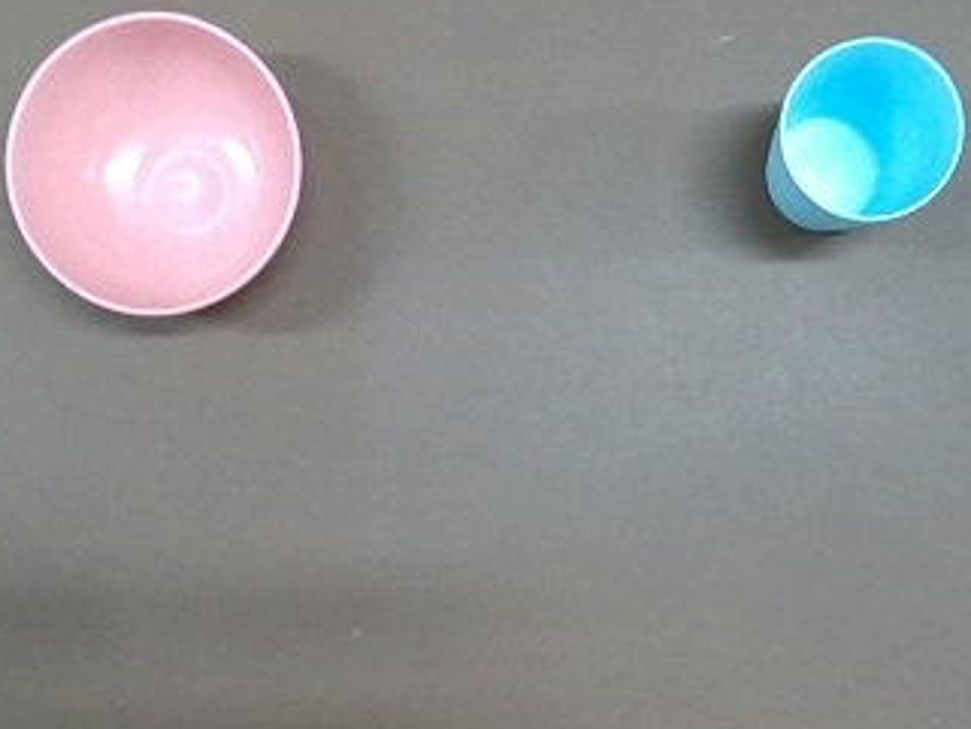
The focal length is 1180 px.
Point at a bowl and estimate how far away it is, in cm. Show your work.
Position in the image: (152, 164)
Edge pixels: (154, 13), (154, 316)
Span in the image = 316 − 13 = 303 px
Physical span ≈ 13.6 cm
Depth = focal length × physical span / span in the image = 1180 × 13.6 / 303 = 53.0 cm
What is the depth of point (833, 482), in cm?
57.2
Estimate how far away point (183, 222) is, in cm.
56.5
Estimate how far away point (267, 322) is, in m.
0.576
